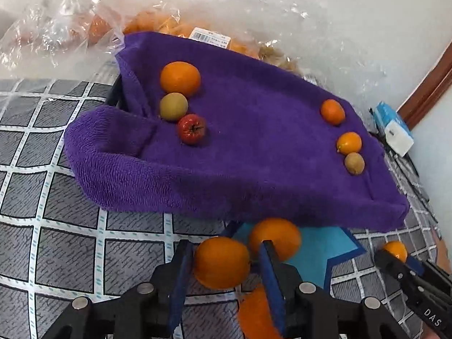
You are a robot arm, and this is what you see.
<question>If the small red fruit located at (191, 127) got shoved toward the kiwi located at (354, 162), would it move to the right from the camera's view?</question>
<answer>yes</answer>
<question>If a cover slid in from the right edge of the image, would the kiwi be hidden before or after the round orange located at (221, 259)?</question>
<answer>before</answer>
<question>Would the kiwi have a bigger row number than the round orange located at (221, 259) in an image array where row 0 is the top?</question>
<answer>no</answer>
